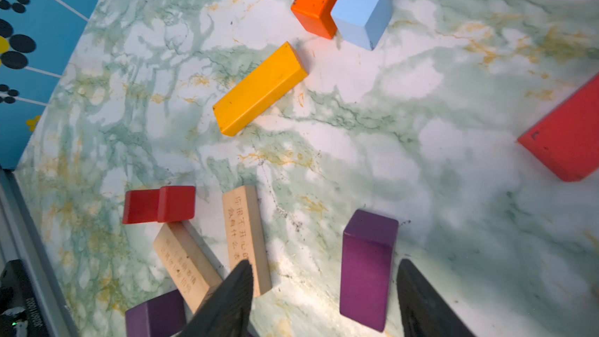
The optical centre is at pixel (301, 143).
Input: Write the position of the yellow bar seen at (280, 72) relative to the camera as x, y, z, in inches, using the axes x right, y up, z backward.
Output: [-1.2, 2.0, -7.5]
